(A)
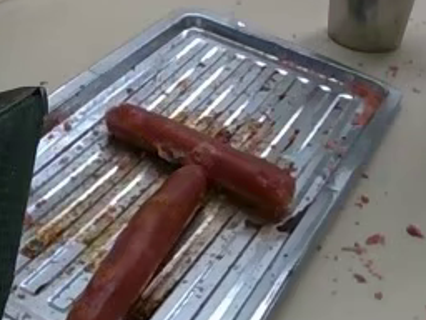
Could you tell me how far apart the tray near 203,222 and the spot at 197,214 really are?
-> 6mm
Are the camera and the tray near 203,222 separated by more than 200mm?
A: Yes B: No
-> A
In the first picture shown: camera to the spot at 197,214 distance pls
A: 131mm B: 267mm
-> B
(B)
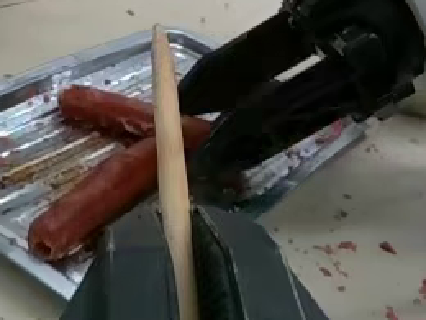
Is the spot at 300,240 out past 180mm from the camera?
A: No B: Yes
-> B
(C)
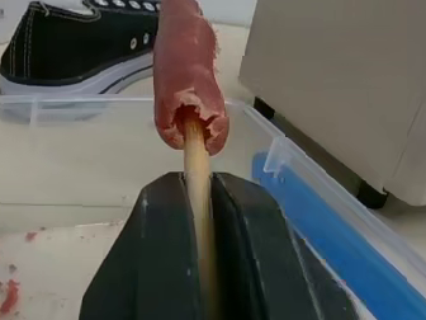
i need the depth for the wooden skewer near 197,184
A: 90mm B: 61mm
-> A
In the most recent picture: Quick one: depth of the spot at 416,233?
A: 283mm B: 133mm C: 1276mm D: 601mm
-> A
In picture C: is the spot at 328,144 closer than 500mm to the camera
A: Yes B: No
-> A
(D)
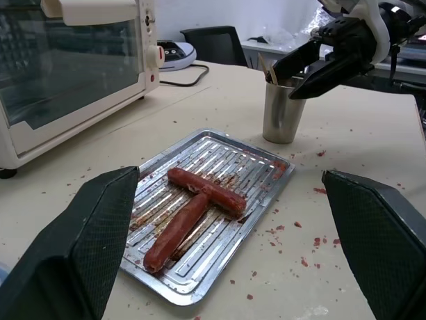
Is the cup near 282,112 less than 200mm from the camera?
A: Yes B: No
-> B
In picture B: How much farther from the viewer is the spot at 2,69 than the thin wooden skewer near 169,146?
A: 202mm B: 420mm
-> A
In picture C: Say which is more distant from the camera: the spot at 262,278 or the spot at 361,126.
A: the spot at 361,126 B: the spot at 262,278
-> A
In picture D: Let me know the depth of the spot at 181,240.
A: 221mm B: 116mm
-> A
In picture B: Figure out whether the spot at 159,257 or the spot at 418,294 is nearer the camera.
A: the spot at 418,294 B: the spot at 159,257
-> B
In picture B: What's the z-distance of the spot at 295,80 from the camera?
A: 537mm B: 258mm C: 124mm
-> B
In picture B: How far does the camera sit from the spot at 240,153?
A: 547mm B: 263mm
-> B
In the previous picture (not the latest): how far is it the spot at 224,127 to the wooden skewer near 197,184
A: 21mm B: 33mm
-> A
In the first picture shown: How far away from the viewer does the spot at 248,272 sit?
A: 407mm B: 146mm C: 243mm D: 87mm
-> C
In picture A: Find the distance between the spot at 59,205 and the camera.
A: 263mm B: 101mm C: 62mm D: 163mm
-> A
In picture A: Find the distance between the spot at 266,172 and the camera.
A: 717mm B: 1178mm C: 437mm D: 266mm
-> D
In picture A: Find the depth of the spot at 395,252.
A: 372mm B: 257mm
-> B
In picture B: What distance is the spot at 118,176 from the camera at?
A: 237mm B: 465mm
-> A
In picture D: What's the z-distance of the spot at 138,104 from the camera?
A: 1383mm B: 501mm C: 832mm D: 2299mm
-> B
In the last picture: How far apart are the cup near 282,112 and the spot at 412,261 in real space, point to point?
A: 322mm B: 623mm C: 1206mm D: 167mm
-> A
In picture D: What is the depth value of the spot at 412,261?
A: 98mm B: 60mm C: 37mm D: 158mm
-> B
